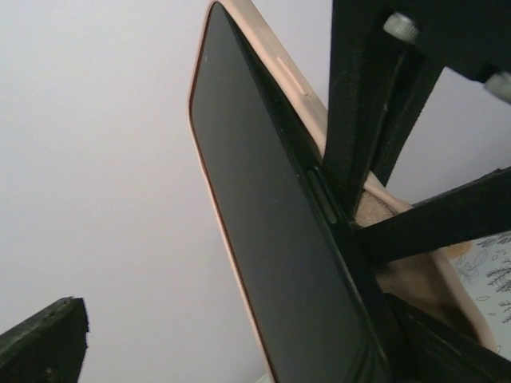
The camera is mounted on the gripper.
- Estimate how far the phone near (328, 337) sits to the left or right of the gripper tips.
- Should be 2.9 cm to the right.
